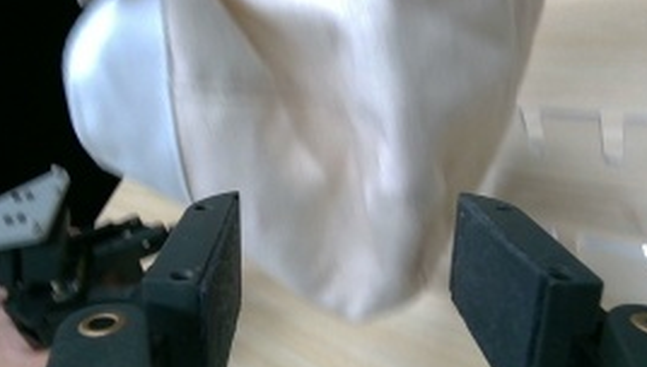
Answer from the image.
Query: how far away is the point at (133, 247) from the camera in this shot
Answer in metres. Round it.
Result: 0.35 metres
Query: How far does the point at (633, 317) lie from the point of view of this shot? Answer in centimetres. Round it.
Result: 7 centimetres
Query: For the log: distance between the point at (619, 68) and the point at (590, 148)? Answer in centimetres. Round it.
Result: 6 centimetres
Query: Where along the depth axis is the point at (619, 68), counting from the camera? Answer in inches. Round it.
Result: 13 inches
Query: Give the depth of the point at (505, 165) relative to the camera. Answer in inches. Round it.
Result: 13 inches
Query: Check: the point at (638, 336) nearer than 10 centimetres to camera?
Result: yes
